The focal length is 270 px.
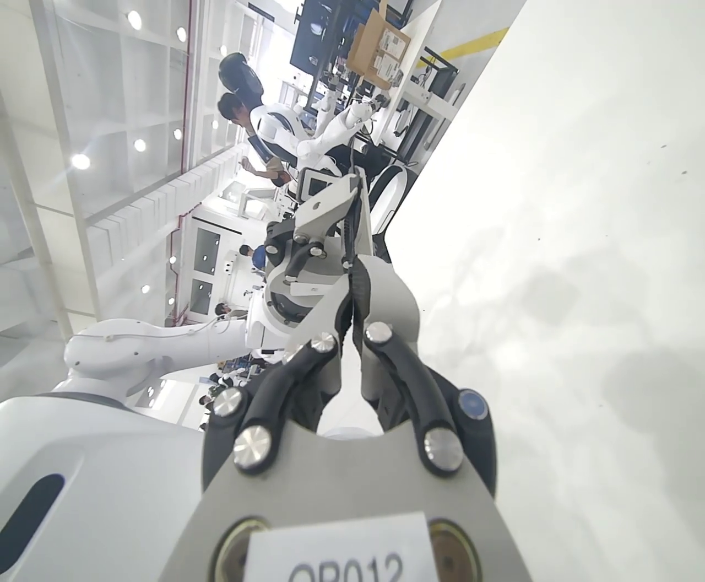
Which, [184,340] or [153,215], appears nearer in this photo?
[184,340]

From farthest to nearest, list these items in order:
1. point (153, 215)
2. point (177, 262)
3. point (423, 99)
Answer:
point (177, 262) → point (153, 215) → point (423, 99)

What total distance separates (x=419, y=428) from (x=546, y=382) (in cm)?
19.7

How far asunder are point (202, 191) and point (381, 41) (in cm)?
450.0

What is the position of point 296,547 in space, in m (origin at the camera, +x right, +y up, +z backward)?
(-0.011, -0.047, -0.042)

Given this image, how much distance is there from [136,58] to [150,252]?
257.9 cm

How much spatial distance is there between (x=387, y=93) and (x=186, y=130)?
4146 millimetres

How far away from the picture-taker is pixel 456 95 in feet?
5.64

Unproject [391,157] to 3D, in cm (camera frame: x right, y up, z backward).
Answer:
(29.4, 100.7, -210.4)

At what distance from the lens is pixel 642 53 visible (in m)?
0.20

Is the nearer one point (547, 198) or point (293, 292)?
point (293, 292)

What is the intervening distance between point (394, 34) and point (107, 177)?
12.371ft

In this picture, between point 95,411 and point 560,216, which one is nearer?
point 560,216

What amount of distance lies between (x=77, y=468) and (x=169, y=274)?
5.61 metres

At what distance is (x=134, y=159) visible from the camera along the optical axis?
330.6 centimetres

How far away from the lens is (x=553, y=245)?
22.5 centimetres

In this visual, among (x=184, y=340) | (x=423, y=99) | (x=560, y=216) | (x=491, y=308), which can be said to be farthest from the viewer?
(x=423, y=99)

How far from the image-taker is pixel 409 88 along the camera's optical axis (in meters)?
1.21

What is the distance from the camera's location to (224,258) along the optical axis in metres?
5.04

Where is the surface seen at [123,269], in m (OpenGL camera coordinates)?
(-3.263, 0.121, -3.414)

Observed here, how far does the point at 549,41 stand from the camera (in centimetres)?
30.1

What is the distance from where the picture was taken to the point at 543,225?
0.24m

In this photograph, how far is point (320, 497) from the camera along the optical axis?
5.0cm
